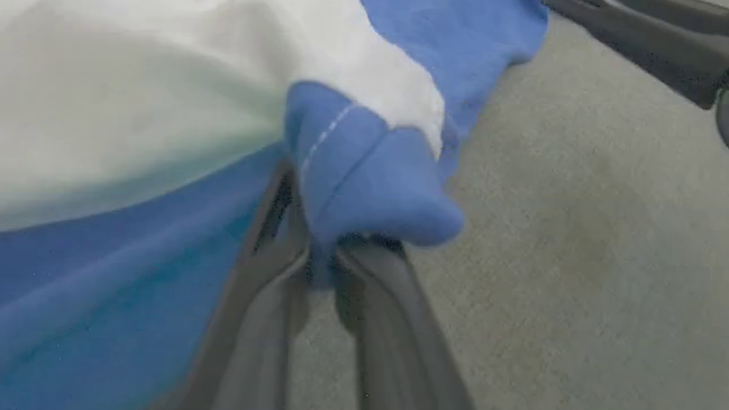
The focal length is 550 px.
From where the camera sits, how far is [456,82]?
284 mm

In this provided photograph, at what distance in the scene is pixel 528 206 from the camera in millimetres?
294

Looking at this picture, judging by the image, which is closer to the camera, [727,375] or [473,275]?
[473,275]

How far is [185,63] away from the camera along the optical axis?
17.9 cm

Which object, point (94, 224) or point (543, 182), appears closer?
point (94, 224)

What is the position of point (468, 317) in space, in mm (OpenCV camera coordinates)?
(43, 46, 244)

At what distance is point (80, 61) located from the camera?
17.6 cm

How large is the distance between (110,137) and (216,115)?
35 millimetres

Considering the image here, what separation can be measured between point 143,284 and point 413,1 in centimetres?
22.8

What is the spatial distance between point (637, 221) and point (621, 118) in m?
0.081

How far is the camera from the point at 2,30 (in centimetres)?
18.2

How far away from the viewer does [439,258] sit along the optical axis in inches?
10.02

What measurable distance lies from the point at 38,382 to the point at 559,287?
0.220m

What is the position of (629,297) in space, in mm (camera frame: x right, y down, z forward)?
(128, 44, 290)

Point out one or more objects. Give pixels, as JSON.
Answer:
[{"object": "garment", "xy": [363, 183]}]

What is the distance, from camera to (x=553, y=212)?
29.8 centimetres

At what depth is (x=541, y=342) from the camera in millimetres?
254

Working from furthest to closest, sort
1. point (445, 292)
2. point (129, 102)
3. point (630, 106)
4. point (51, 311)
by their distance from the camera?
point (630, 106)
point (445, 292)
point (129, 102)
point (51, 311)
